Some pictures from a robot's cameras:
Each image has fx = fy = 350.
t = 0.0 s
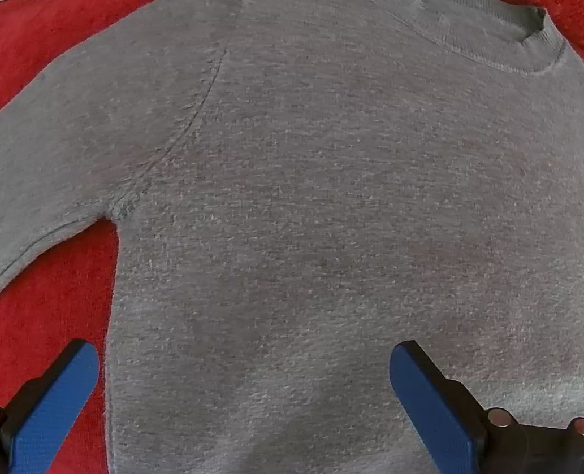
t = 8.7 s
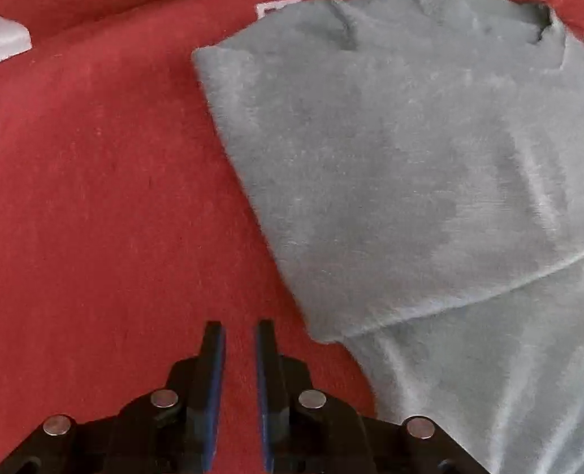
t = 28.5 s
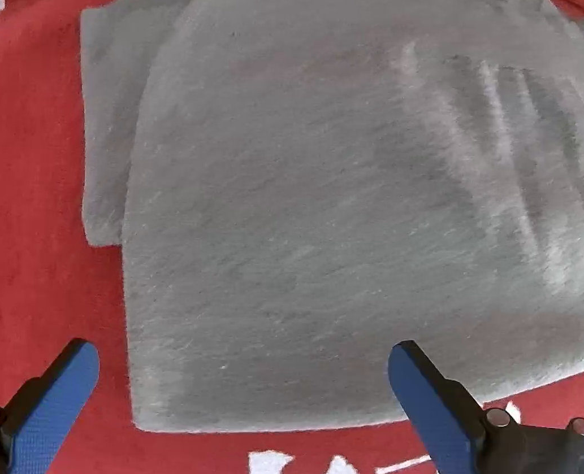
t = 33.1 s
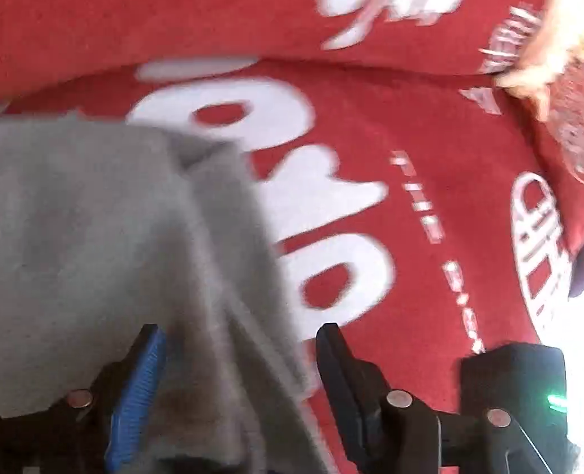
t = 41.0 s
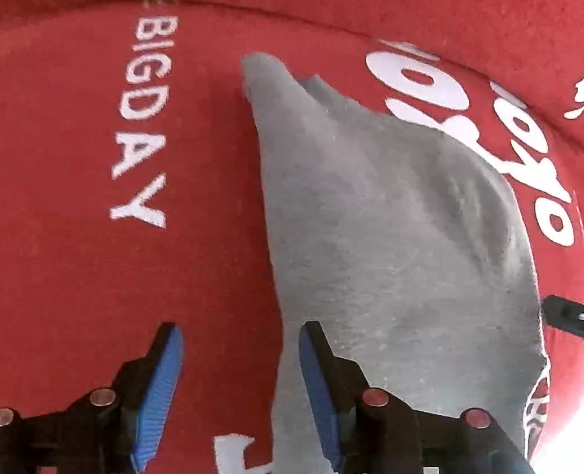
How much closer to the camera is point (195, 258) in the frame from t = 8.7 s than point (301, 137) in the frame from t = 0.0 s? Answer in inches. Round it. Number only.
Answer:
2
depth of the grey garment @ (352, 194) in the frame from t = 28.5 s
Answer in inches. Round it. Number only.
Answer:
6
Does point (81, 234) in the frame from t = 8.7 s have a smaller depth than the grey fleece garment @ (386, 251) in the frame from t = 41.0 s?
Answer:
yes
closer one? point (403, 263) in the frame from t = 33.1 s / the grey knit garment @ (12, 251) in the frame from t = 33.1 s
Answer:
grey knit garment @ (12, 251) in the frame from t = 33.1 s
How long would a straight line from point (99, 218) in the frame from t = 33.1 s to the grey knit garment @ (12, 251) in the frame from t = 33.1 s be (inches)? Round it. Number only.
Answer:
2
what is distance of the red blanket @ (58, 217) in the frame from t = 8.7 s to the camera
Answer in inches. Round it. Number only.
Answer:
5
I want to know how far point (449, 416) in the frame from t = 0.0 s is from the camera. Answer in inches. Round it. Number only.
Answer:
3
